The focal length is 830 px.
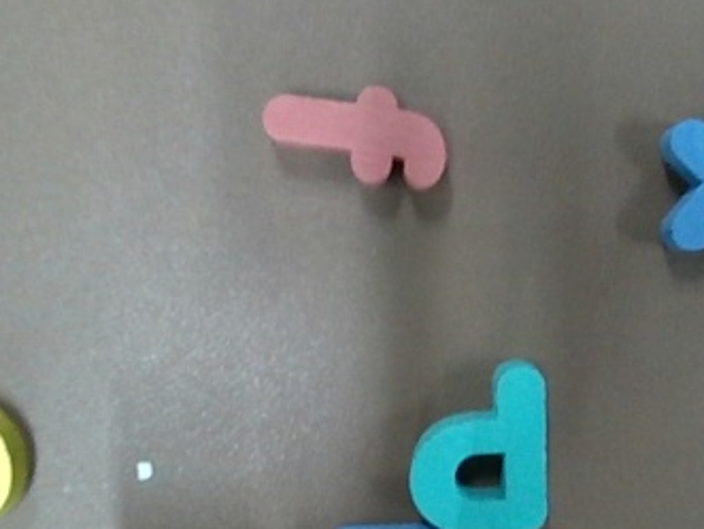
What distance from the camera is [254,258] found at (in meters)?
0.158

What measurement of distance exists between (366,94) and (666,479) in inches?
3.66

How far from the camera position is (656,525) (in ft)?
0.502

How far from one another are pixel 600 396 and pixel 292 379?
59mm

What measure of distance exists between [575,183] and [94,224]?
3.59 inches

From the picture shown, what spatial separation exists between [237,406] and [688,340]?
88 millimetres

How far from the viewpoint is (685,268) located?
0.154 metres

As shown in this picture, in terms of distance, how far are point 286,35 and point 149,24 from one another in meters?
0.025

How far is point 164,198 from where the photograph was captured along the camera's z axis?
0.160 m

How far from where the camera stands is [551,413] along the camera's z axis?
155mm

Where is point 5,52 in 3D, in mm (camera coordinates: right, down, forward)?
(-64, -39, 162)

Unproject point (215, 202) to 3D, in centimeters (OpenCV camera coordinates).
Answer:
(-2.5, -1.1, 15.9)

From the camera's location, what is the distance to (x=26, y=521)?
15.9cm

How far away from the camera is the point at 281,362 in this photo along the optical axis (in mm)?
158

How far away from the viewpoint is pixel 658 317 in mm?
154

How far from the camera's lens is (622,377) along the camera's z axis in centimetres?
15.4

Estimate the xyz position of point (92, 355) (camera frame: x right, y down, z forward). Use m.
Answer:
(-0.048, 0.017, 0.160)

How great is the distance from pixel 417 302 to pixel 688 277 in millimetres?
53
